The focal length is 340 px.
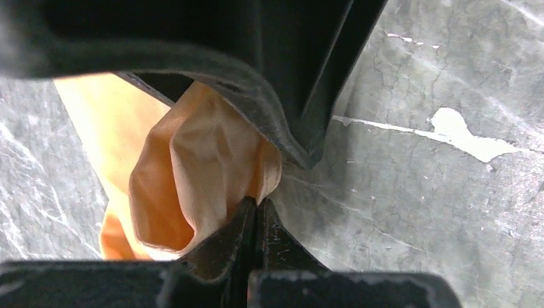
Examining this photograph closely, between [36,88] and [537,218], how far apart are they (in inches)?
11.35

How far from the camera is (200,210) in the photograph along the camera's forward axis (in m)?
0.11

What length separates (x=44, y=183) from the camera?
0.24 m

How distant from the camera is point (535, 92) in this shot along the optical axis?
0.403 feet

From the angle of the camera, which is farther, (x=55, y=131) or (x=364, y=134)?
(x=55, y=131)

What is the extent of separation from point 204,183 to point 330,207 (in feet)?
0.24

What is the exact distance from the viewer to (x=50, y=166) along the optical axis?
0.775ft

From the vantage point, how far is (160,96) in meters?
0.12

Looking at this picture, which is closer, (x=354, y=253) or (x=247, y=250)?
(x=247, y=250)

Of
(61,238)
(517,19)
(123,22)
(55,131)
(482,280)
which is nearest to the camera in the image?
(123,22)

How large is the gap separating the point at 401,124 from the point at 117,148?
151 mm

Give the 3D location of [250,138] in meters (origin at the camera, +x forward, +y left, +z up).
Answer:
(0.135, 0.009, 0.006)

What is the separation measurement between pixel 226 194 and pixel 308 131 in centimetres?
3.8

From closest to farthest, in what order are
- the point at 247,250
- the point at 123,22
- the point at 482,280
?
1. the point at 123,22
2. the point at 247,250
3. the point at 482,280

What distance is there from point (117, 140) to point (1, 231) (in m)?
0.18

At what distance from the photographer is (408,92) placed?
0.457 feet

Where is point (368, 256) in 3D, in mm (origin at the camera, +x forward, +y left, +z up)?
(160, -47, -49)

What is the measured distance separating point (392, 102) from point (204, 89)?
0.08m

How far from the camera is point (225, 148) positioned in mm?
124

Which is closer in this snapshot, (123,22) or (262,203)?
(123,22)

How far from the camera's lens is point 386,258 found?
15.7 cm

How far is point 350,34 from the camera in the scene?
107 mm

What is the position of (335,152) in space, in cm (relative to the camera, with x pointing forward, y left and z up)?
(15.6, -2.9, 0.0)
